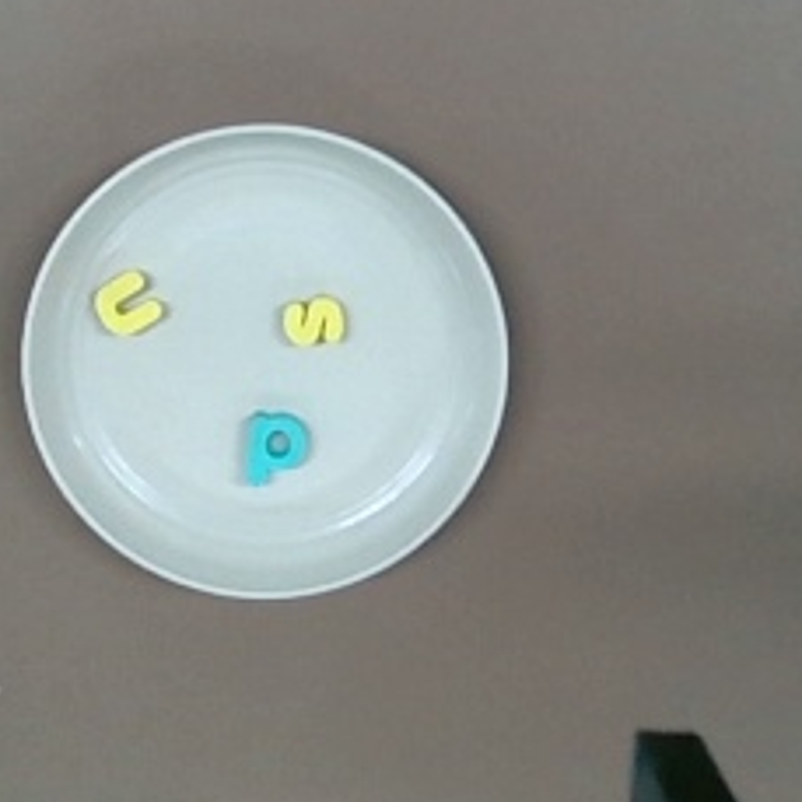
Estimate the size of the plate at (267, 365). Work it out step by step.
Real size ≈ 19.8 cm
Opposite edges: (22, 362), (506, 362)
Size in pixels = 506 − 22 = 484 px
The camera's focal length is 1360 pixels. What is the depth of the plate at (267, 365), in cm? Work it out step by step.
Depth = focal length × real size ÷ size in pixels = 1360 × 19.8 ÷ 484 = 55.6 cm
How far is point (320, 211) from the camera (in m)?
0.56
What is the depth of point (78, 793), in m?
0.60
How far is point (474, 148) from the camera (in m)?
0.56
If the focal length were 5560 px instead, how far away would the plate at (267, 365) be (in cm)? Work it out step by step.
Depth = focal length × real size ÷ size in pixels = 5560 × 19.8 ÷ 484 = 227.5 cm
